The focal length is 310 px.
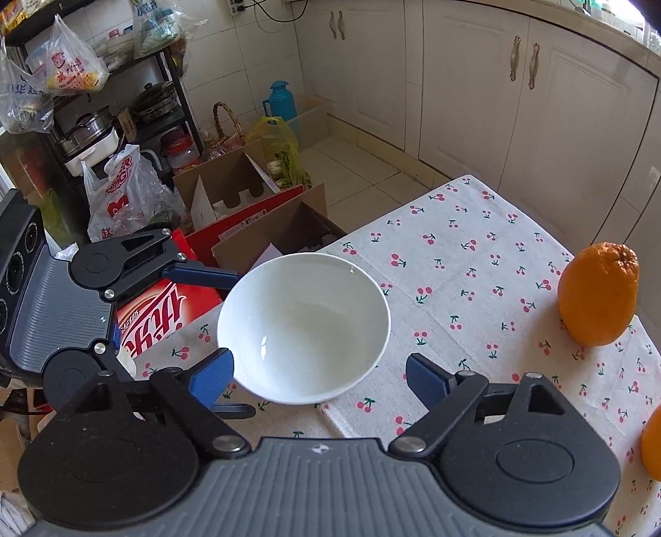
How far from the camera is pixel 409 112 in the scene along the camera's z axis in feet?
3.41

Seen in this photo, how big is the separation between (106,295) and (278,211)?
0.52 metres

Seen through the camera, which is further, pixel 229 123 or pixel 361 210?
pixel 229 123

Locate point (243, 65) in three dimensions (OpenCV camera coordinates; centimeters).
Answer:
(-39.6, -111.5, 125.4)

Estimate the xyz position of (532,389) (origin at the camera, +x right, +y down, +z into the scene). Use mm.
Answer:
(66, 33, 76)

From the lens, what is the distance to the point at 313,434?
198 mm

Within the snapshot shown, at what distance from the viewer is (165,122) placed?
1.03m

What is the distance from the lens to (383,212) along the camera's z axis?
115.3cm

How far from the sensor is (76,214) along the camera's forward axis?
966 millimetres

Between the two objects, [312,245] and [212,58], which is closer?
[312,245]

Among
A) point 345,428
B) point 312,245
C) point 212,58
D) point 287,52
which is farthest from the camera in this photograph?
point 287,52

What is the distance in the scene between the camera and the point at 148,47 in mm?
685

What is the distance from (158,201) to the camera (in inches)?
37.55

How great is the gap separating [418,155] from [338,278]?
1132 mm

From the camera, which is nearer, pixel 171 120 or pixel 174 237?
pixel 174 237

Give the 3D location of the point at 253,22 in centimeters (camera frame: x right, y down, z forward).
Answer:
(-33.7, -129.9, 109.2)

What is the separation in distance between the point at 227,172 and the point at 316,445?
974mm

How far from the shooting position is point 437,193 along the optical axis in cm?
32.9

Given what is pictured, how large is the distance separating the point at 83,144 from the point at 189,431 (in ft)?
4.12

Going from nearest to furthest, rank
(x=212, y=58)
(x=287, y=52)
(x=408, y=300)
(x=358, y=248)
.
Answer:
1. (x=408, y=300)
2. (x=358, y=248)
3. (x=212, y=58)
4. (x=287, y=52)

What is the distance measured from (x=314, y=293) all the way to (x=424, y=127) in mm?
1078

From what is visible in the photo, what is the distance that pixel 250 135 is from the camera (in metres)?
1.07

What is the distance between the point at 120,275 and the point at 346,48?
4.542 feet
